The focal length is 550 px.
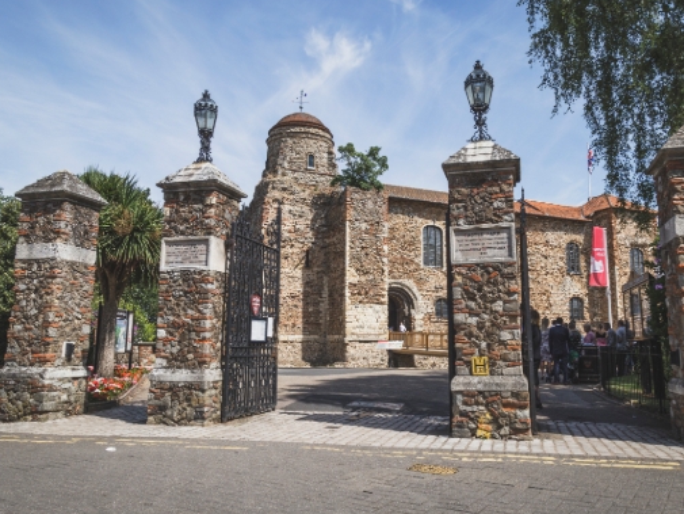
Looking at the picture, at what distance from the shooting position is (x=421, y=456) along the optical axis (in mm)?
6389

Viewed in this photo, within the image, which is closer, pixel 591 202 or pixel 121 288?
pixel 121 288

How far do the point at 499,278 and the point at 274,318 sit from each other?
4386 millimetres

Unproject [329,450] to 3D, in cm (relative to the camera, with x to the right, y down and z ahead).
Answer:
(-14, 235, 675)

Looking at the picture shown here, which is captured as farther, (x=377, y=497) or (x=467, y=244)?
(x=467, y=244)

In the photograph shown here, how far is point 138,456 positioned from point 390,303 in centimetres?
2479

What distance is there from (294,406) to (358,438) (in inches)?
144

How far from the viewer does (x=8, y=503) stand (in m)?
4.71

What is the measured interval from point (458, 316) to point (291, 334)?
20.7 metres

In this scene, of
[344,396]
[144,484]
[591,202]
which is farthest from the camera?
[591,202]

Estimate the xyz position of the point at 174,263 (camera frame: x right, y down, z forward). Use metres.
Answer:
(-2.81, 0.11, 9.46)

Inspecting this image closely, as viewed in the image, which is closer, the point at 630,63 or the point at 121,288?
the point at 630,63

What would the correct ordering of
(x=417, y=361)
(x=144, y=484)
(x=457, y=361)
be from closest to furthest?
(x=144, y=484)
(x=457, y=361)
(x=417, y=361)

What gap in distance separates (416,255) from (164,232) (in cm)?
2155

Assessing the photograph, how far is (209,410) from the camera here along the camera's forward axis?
891 cm

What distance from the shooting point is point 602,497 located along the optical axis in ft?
15.1

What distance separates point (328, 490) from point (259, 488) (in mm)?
624

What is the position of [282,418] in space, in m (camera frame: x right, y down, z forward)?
(-1.01, 2.75, 9.53)

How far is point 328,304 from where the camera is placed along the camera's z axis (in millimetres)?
28332

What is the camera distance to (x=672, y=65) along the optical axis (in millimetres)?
10073

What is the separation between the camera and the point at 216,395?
914 centimetres

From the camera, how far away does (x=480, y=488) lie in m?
4.91

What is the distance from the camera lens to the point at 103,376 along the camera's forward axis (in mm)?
13998
